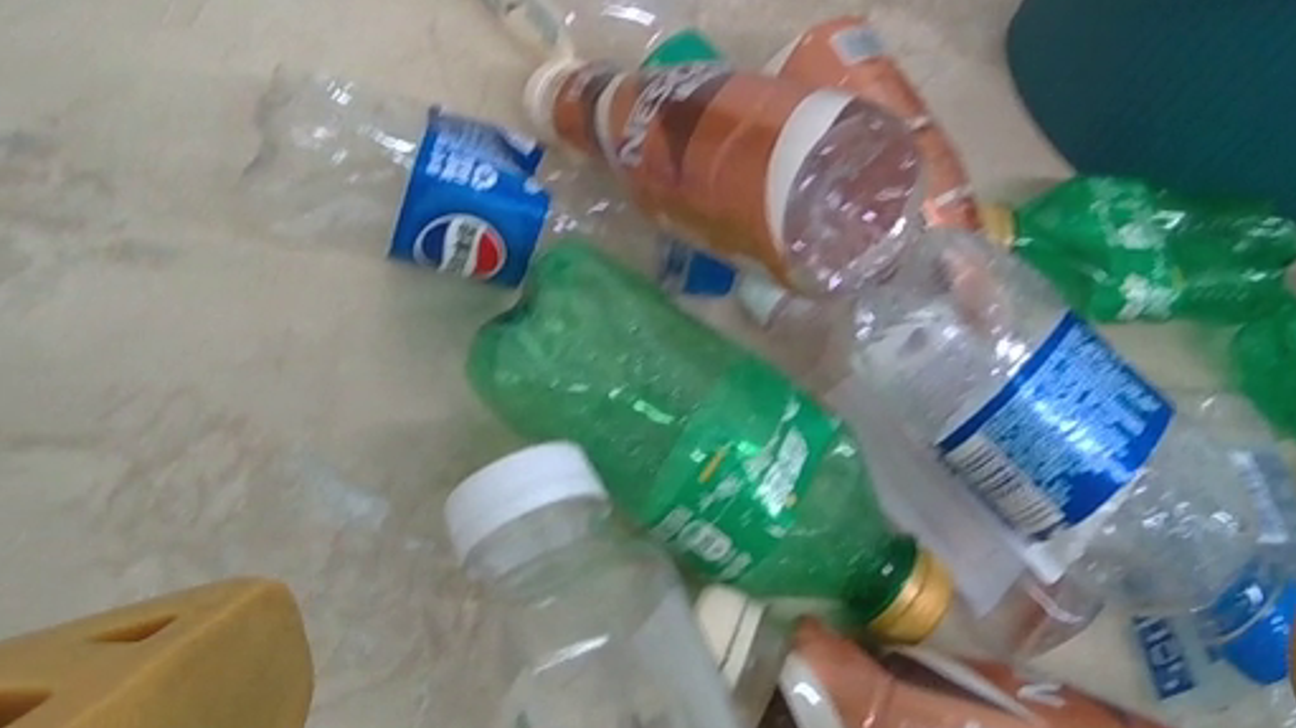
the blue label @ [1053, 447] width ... 5.5 cm
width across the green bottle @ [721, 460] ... 5.6 cm
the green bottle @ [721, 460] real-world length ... 15.4 cm
